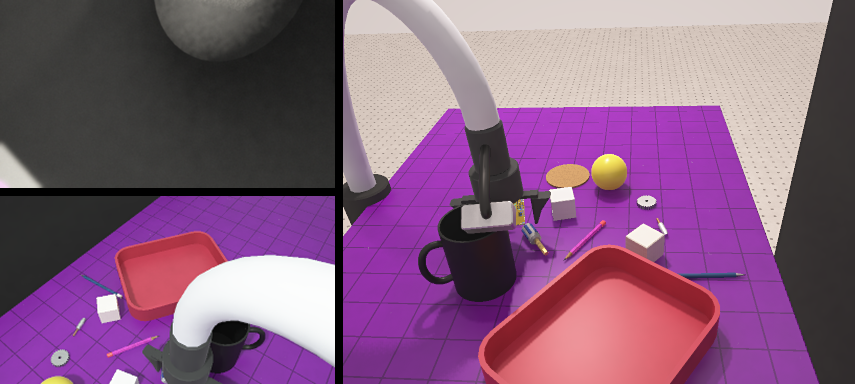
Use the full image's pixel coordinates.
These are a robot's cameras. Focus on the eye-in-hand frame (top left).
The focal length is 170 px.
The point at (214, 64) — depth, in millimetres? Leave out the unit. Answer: 116
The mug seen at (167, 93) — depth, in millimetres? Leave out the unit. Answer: 64
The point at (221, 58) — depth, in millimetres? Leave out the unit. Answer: 119
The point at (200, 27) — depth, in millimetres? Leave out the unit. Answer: 107
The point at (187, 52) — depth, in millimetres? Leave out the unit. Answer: 117
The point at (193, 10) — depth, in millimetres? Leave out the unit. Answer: 102
